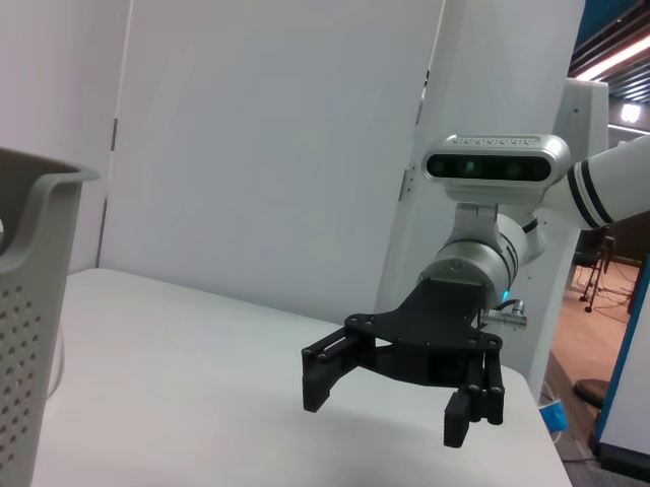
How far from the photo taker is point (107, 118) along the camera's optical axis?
2.641ft

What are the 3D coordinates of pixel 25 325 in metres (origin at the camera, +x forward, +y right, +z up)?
(0.302, -0.141, -0.037)

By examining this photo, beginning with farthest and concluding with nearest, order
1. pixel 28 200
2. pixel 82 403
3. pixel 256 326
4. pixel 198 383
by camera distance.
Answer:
pixel 256 326 > pixel 198 383 > pixel 82 403 > pixel 28 200

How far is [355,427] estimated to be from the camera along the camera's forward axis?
537 millimetres

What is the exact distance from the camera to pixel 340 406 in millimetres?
573

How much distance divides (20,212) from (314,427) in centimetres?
29.0

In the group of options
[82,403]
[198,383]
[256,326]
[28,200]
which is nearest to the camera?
[28,200]

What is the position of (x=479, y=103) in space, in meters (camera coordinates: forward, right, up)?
(0.785, 0.204, 0.182)

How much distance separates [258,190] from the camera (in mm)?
829

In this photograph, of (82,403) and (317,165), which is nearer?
(82,403)

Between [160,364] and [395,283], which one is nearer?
[160,364]

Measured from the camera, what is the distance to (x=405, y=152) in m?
0.801

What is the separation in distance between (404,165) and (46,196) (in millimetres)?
581

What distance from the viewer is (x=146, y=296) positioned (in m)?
0.784

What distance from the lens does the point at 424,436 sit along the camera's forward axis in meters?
0.545

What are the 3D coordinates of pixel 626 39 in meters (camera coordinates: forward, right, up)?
(3.741, 1.842, 1.255)

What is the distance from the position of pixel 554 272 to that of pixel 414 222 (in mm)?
336

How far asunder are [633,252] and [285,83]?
587.5 centimetres

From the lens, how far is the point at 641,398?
2.206 meters

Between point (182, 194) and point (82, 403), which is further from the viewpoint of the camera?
point (182, 194)

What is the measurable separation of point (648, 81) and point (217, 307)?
4.186 metres

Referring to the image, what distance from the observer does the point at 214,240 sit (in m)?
0.850

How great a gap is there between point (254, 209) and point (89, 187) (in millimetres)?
213
